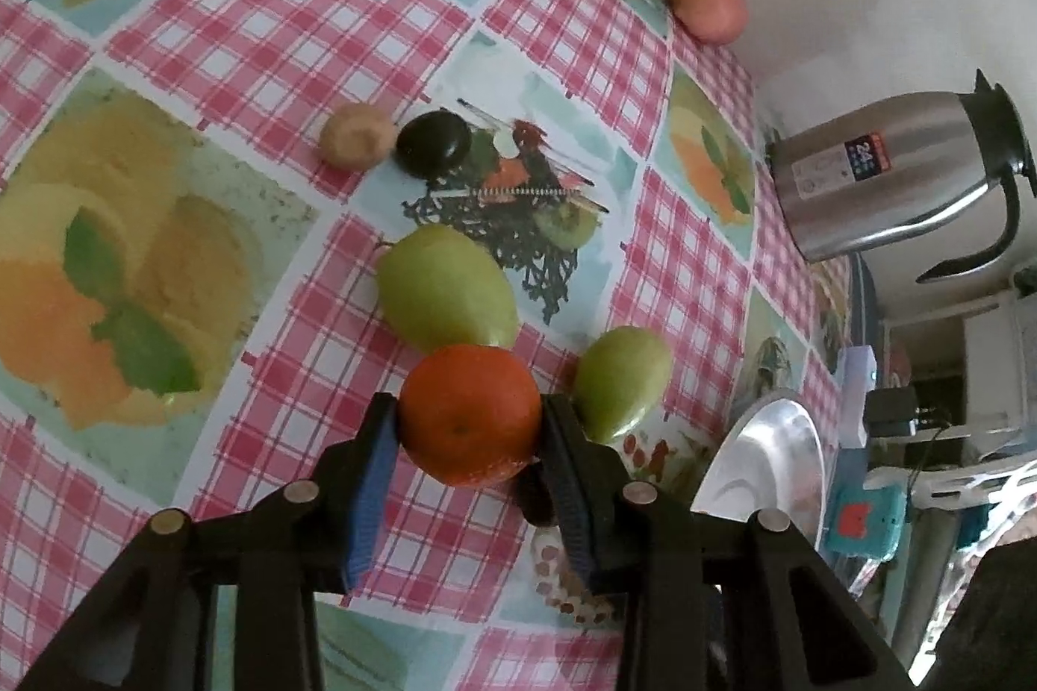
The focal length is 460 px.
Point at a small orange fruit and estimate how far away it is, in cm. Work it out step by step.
Location: (470, 410)
Edge pixels: (398, 415), (540, 415)
Apparent size = 540 - 398 = 142 px
Real size ≈ 3.6 cm
Depth = focal length × real size / apparent size = 460 × 3.6 / 142 = 11.7 cm
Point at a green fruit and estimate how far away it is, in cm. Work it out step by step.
Location: (441, 289)
Edge pixels: (378, 292), (509, 283)
Apparent size = √((509 - 378)² + (292 - 283)²) = 131 px
Real size ≈ 4.1 cm
Depth = focal length × real size / apparent size = 460 × 4.1 / 131 = 14.4 cm
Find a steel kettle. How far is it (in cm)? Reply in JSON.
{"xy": [827, 171], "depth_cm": 29.7}
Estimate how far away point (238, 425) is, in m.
0.129
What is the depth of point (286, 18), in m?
0.160
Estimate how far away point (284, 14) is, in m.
0.159
